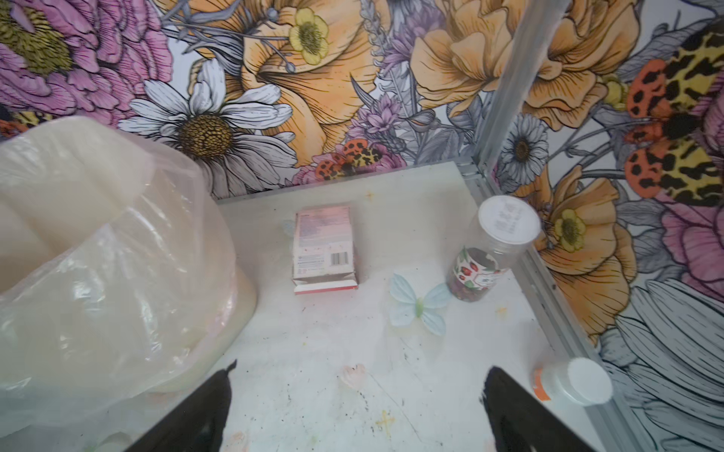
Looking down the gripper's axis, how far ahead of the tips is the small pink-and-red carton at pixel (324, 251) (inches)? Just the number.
11.8
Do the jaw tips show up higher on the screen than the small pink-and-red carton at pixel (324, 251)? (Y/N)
N
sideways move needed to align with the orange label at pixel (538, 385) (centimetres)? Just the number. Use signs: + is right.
22.9
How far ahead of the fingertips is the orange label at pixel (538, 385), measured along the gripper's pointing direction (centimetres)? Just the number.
14.6
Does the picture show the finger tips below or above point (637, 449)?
above
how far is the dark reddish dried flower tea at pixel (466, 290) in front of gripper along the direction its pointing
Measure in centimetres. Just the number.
24.0
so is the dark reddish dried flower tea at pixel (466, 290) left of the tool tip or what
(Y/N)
N
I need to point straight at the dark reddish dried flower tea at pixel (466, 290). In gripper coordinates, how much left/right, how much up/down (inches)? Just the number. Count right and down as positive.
[6.3, 5.7]
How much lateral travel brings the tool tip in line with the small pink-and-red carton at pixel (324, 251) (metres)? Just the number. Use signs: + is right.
-0.054
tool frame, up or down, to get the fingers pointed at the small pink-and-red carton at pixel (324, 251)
down
